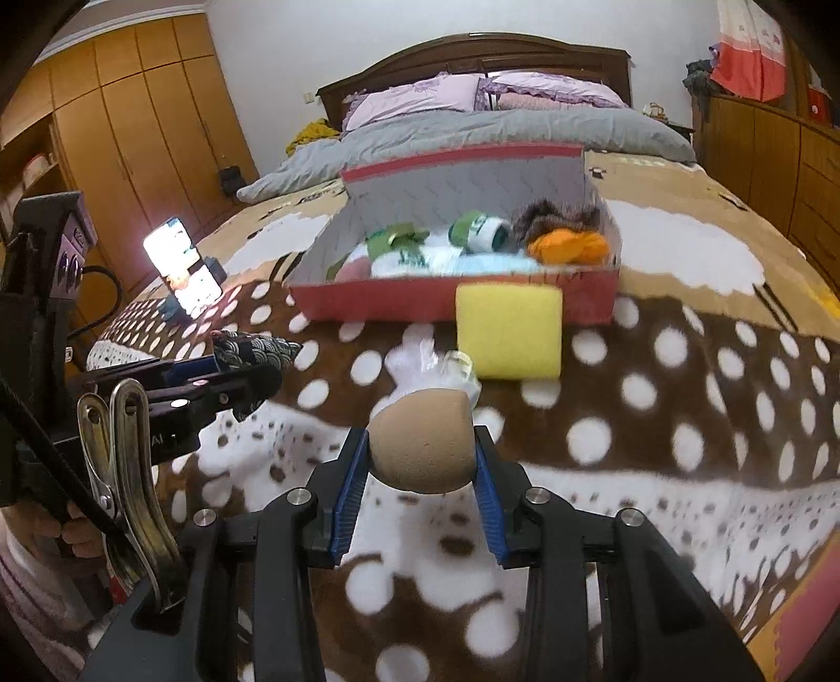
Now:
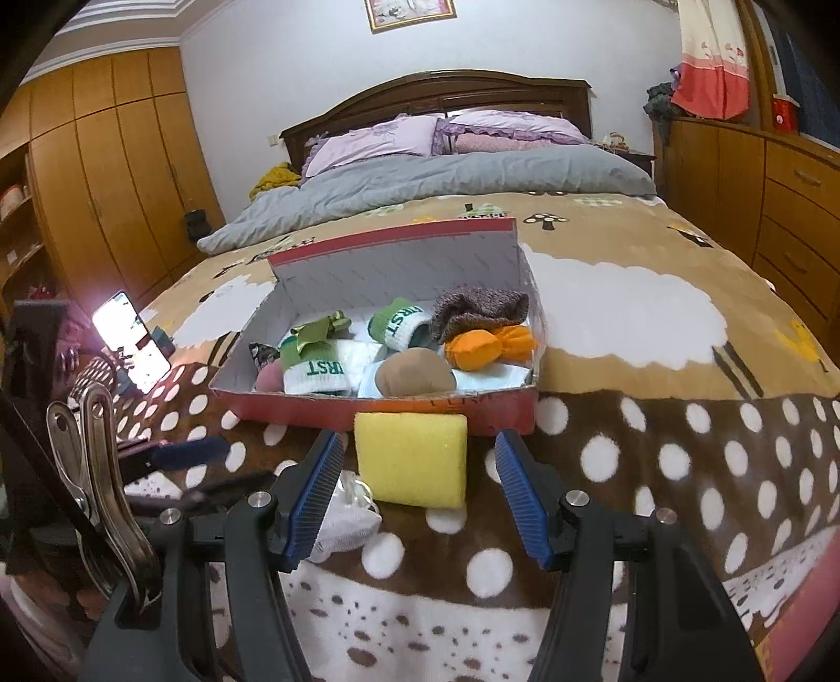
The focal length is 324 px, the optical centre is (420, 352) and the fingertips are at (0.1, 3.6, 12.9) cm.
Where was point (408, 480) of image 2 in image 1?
[511, 346]
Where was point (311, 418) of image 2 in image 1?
[393, 311]
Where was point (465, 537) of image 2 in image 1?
[562, 409]
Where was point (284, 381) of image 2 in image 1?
[372, 270]
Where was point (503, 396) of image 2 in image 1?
[592, 276]
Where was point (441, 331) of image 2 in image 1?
[525, 232]
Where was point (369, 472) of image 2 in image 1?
[471, 341]
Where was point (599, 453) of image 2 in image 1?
[670, 342]
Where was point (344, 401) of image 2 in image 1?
[442, 278]
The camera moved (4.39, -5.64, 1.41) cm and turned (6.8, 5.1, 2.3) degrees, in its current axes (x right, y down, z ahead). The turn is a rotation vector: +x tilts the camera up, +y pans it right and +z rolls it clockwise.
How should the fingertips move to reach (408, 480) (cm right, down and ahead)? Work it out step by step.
Same point in image 1: (511, 346)
Lens distortion: too large to triangulate
Depth by eye ≈ 17.5 cm
Right of the camera ≈ -0.7 cm
Down from the camera ≈ 7.3 cm
Offset = (right, down, depth) − fingertips = (-0.7, 7.3, 17.5) − (0.1, 3.6, 12.9) = (-0.8, 3.7, 4.6) cm
Would the fingertips close on that exact spot? no
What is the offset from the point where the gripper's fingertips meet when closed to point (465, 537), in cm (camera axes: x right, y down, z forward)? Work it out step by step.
Same point in image 1: (562, 409)
Lens distortion: too large to triangulate
Depth by eye ≈ 16.5 cm
Right of the camera ≈ 2.6 cm
Down from the camera ≈ 10.7 cm
Offset = (right, down, depth) − fingertips = (2.6, 10.7, 16.5) − (0.1, 3.6, 12.9) = (2.5, 7.1, 3.6) cm
Would the fingertips close on that exact spot? no
